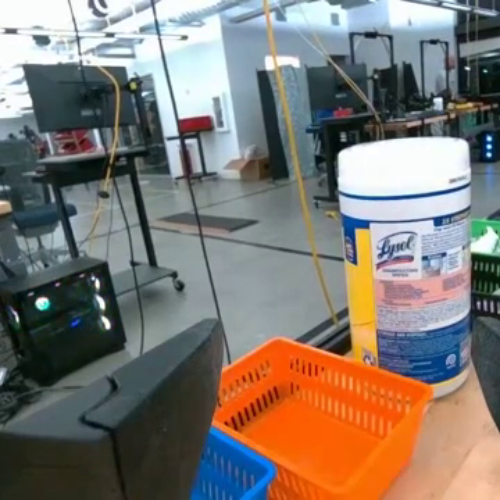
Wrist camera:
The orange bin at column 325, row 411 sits 290 mm from the gripper's fingertips.
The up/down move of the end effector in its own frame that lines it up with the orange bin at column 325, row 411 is 197 mm down.
